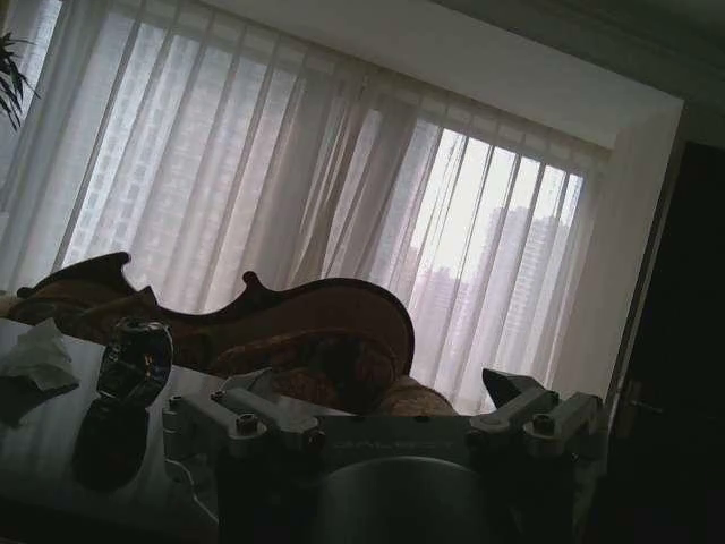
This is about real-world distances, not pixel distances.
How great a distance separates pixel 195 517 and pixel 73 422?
0.18 meters

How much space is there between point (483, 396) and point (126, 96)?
105.28 inches

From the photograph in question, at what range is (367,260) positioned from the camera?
2.63 metres

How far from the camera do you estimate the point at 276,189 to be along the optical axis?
254.9 centimetres

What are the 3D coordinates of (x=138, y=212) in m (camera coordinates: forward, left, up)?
(2.455, 1.217, 0.345)

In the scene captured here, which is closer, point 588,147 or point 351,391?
point 351,391

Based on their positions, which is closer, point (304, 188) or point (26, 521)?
point (26, 521)

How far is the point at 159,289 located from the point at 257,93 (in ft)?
4.10

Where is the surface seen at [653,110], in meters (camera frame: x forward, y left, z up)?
(2.008, -1.357, 0.752)

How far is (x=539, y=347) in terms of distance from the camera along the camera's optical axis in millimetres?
2731

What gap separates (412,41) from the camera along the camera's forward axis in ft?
6.88

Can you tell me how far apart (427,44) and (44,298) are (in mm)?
1956

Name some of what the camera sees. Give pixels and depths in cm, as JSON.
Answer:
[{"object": "wad", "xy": [36, 354], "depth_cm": 50.4}, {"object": "can", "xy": [134, 360], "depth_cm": 49.3}]

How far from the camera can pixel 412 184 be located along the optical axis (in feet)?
8.78

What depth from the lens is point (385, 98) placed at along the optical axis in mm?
2664

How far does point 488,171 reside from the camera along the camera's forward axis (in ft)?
8.94

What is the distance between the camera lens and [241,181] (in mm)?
2525
